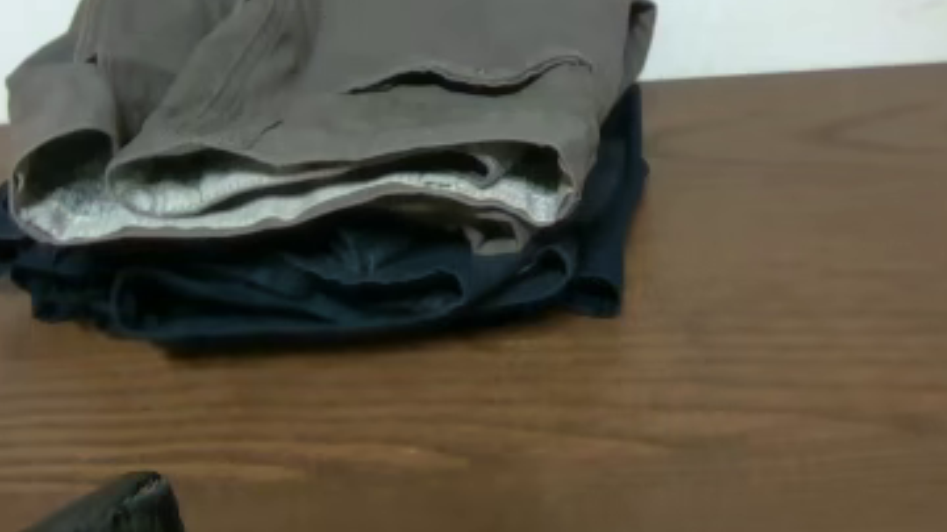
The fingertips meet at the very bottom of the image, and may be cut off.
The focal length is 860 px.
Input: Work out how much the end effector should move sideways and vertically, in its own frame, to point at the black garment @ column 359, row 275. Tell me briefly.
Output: It's 9.3 cm to the left and 10.5 cm down.
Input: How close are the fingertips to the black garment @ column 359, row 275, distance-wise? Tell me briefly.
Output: It measures 27.0 cm.
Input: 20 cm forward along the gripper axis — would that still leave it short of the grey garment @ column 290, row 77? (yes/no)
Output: yes
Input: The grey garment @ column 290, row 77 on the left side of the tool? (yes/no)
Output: yes
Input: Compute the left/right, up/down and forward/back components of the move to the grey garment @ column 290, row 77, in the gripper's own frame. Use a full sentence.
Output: The gripper should go 14.5 cm to the left, 5.3 cm down and 33.5 cm forward.
